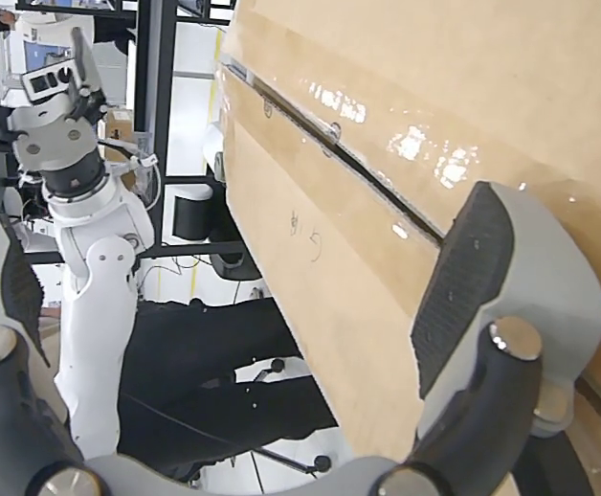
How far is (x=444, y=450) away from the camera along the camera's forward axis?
7.2 centimetres

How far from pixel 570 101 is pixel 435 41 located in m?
0.049

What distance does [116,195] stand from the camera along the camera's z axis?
1.558 ft

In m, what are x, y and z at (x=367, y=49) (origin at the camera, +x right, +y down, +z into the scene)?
(0.024, -0.072, 0.170)

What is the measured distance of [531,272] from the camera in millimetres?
86

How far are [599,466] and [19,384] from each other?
0.117m

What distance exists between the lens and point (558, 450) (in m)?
0.091

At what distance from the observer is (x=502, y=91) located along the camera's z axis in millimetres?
122

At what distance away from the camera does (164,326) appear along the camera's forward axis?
991 mm

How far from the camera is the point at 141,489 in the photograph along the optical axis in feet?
0.210

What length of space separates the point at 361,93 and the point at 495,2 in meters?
0.062

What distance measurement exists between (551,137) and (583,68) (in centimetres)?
1.7

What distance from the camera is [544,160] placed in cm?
11.4

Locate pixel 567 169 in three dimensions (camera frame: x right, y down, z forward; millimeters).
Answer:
(61, -16, 110)

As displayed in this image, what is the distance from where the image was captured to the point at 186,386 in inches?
38.86

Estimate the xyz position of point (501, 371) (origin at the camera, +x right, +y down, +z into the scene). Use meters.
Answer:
(0.030, 0.020, 0.077)
